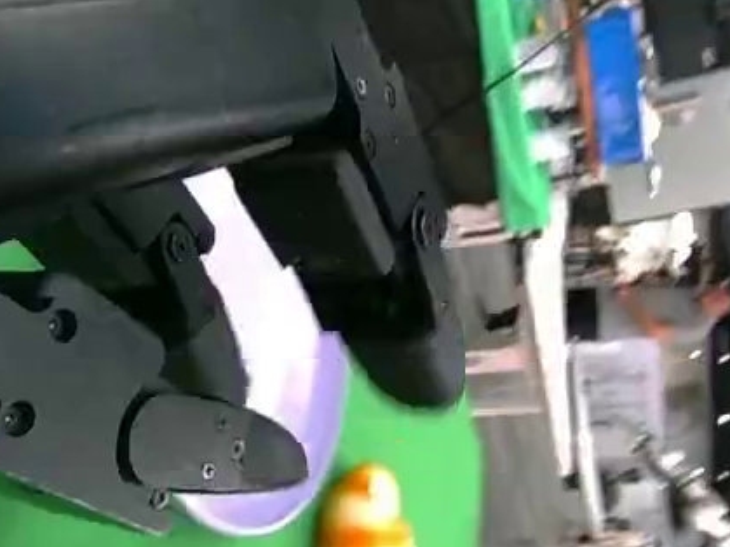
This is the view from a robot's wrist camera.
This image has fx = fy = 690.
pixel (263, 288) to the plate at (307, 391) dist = 6.0 cm
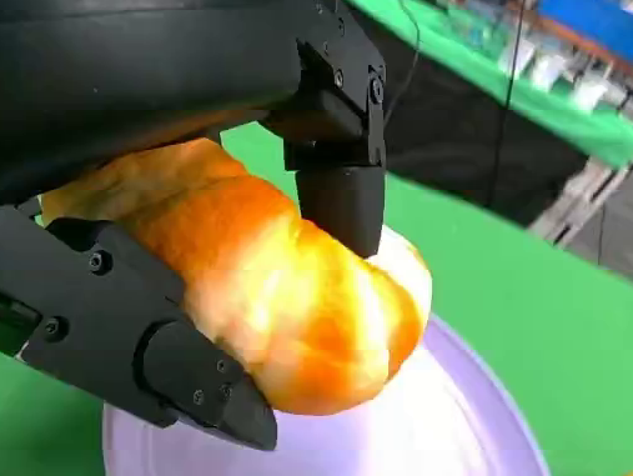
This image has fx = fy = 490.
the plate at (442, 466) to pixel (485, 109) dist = 79.6 cm
